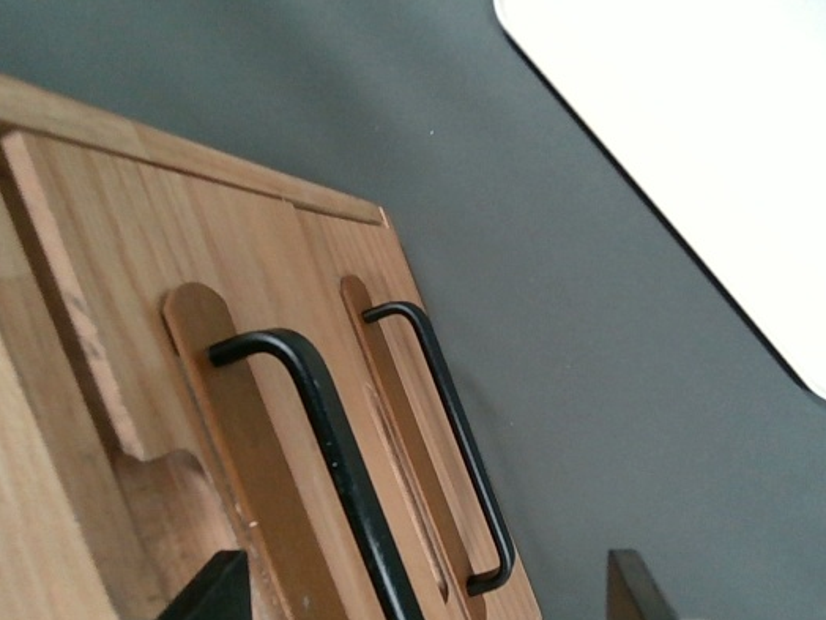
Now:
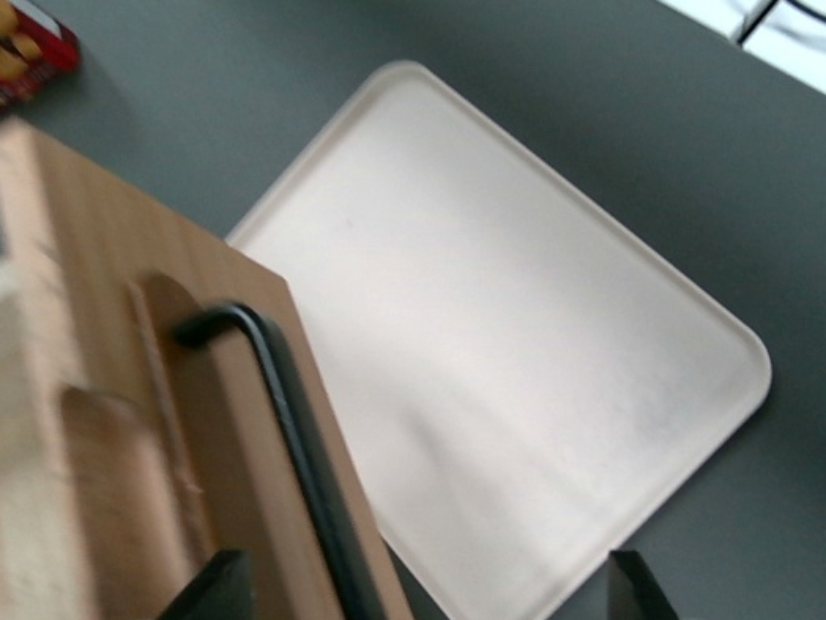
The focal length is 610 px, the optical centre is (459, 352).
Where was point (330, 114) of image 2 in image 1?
out of view
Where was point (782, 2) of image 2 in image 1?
out of view
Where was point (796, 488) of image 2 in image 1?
out of view
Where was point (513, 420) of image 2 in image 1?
out of view
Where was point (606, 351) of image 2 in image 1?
out of view
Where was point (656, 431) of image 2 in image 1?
out of view
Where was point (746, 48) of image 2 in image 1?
out of view
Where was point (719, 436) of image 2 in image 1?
out of view
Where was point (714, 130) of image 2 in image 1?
out of view
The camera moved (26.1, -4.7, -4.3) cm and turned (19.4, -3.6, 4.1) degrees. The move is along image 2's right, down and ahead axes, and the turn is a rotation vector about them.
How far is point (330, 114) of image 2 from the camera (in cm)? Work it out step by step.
Same point in image 1: out of view, so can't triangulate
Depth by eye: about 51.3 cm
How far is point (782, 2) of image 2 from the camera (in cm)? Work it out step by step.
Same point in image 1: out of view, so can't triangulate
Depth by eye: about 41.8 cm
